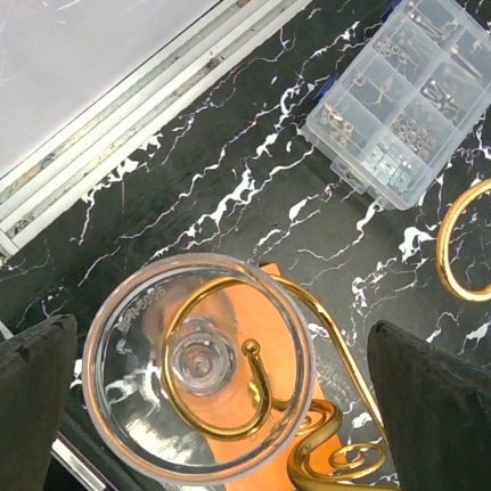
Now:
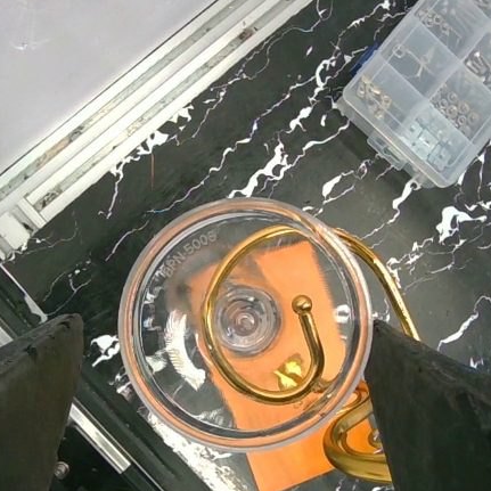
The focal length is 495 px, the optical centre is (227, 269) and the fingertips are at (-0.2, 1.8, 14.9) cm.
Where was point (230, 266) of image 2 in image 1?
[185, 313]
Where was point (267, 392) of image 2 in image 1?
[220, 429]
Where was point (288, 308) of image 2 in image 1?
[240, 350]
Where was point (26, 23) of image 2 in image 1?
out of view
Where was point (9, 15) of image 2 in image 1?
out of view
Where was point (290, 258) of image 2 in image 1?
[246, 298]
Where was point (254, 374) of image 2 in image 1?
[208, 412]
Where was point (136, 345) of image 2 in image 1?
[96, 386]
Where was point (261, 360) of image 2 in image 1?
[215, 399]
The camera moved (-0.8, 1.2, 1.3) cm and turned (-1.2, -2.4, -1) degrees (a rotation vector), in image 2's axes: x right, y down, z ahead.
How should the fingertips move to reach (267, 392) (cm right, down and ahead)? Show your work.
Match in image 1: (220, 429)
Lens distortion: small
Corrected for the turn = (220, 429) rotated by (1.2, 2.4, 1) degrees = (238, 418)
Parallax in x = 238 − 267 = -29 px
Pixels from centre = 238 − 227 = 11 px
Depth = (focal length × move right − pixels from centre × move ahead) / parallax = (495 × (-0.8) − 11 × 1.3) / (-29) = (-396 − 14.3) / (-29) = -410.3 / (-29) = 14.1 cm
Right of the camera = (x − centre x) × depth / focal length = (267 − 227) × 14.1 / 495 = 1.1 cm
Down from the camera = (y − centre y) × depth / focal length = (392 − 269) × 14.1 / 495 = 3.5 cm
Offset = (right, down, depth) − fingertips = (1.1, 3.5, 14.1) − (-0.2, 1.8, 14.9) = (1.3, 1.7, -0.8) cm
Would closing now pinch that exact spot? yes
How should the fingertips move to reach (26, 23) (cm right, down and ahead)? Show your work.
Match in image 1: out of view, so can't triangulate
Depth by eye ≈ 30.9 cm
Right of the camera ≈ -12.7 cm
Down from the camera ≈ -15.6 cm
Offset = (right, down, depth) − fingertips = (-12.7, -15.6, 30.9) − (-0.2, 1.8, 14.9) = (-12.5, -17.4, 16.0) cm
Would closing now pinch that exact spot? no
